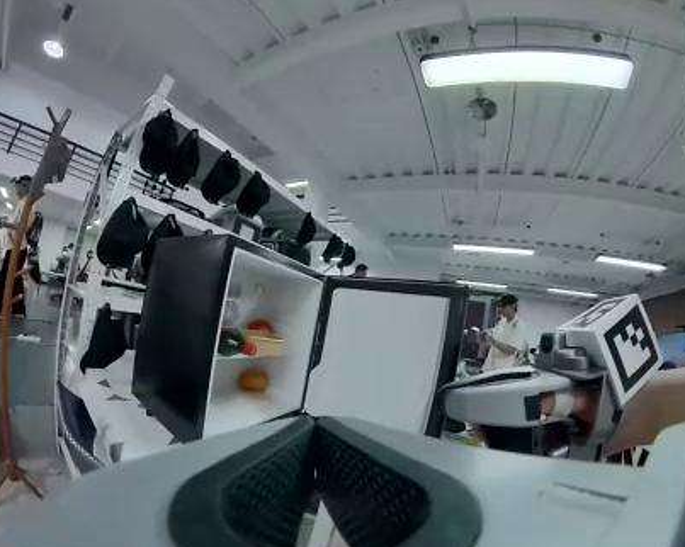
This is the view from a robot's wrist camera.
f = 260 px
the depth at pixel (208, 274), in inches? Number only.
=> 19.0
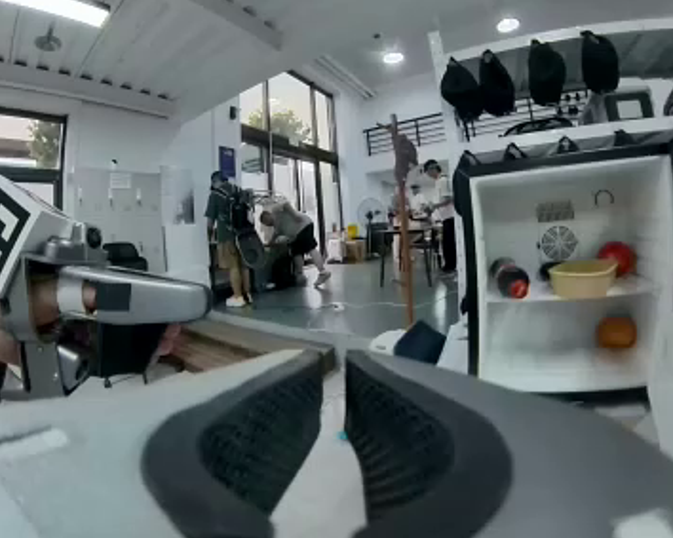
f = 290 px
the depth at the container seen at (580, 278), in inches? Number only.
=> 17.0
